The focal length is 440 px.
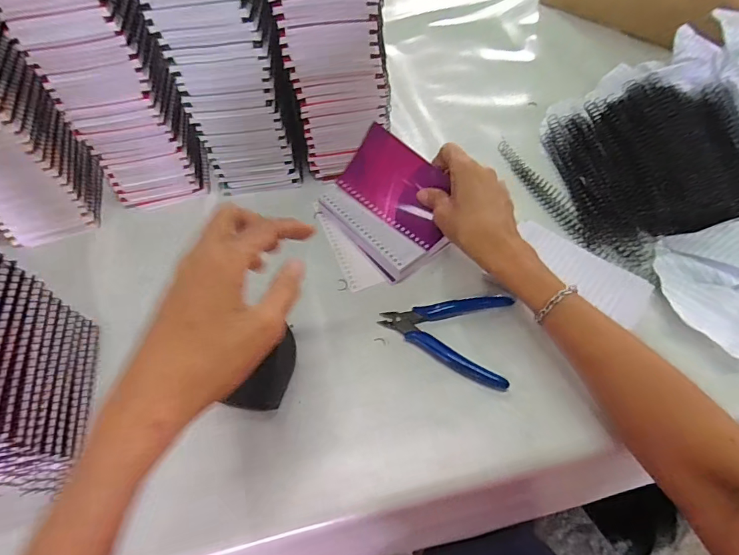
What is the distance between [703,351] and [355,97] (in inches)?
15.43

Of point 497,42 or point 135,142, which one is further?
point 497,42

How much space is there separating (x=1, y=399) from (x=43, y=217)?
24.6 cm

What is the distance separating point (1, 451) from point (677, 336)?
1.731 feet

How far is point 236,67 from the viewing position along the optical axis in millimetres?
405

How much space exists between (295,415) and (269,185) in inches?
10.67

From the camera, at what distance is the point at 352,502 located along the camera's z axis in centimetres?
34.4

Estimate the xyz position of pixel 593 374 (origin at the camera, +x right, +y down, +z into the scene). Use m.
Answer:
(0.169, 0.073, 0.336)

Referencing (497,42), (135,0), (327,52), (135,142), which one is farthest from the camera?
(497,42)

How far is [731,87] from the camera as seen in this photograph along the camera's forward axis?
477 mm

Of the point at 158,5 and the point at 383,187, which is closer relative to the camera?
the point at 158,5

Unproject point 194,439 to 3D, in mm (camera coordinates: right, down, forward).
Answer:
(-141, 130, 358)

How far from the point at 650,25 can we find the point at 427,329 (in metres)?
0.521

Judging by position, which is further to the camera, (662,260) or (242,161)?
(242,161)

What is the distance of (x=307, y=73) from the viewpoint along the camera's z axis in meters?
0.424

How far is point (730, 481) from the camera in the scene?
0.911ft

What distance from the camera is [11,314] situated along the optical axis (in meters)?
0.325

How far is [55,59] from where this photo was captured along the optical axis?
14.91 inches

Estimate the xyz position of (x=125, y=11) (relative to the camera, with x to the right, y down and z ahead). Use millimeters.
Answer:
(-198, -217, 361)

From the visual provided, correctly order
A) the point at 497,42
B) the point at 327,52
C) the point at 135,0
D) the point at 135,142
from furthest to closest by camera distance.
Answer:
the point at 497,42
the point at 135,142
the point at 327,52
the point at 135,0

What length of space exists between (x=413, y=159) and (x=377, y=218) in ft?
0.228

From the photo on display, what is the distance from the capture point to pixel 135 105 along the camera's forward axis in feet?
1.381

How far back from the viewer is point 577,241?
1.485 feet
